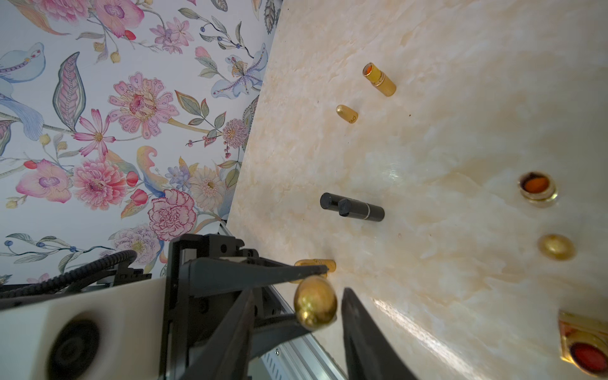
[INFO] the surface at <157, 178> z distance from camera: 60.5 cm
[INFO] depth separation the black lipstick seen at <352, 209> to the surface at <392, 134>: 5.1 cm
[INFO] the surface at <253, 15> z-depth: 66.6 cm
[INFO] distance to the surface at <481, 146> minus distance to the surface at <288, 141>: -27.8 cm
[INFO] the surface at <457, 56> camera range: 24.8 cm
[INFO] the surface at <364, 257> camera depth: 29.5 cm
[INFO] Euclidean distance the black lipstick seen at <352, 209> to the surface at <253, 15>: 69.6 cm
